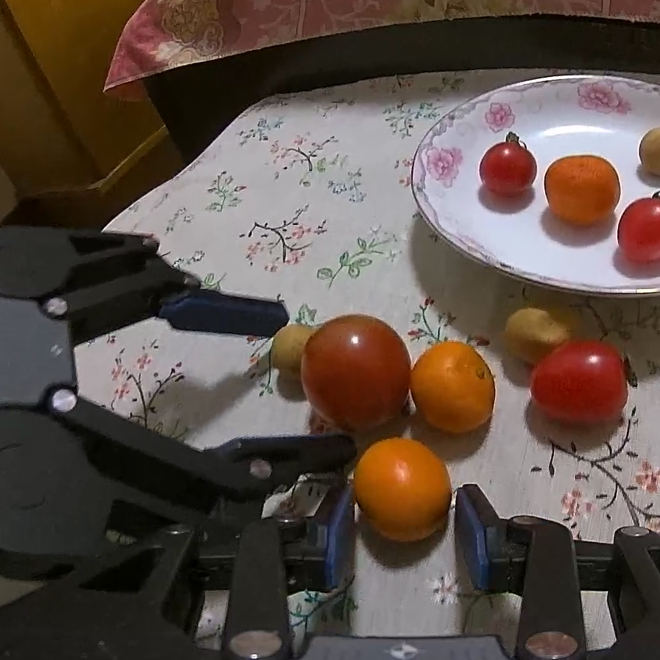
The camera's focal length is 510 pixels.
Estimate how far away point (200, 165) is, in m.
0.350
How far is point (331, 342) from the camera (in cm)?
17.1
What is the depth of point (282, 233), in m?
0.274
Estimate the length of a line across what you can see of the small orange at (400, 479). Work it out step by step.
Actual size ≈ 3.1 cm
Opposite edges: (391, 438), (414, 542)
Apparent size = √((414 − 391)² + (542 − 438)²) = 107 px
